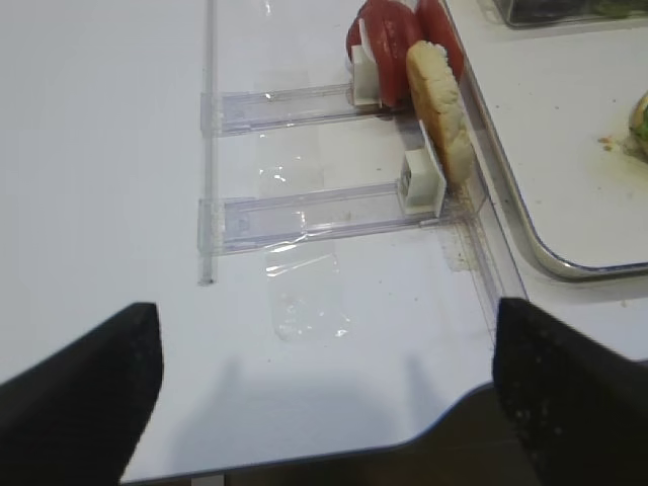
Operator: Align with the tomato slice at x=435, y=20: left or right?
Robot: Right.
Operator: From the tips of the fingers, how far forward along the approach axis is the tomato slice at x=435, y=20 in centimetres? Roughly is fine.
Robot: 26 centimeters.
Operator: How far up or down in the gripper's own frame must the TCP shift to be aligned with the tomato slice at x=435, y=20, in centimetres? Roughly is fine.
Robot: Up by 7 centimeters.
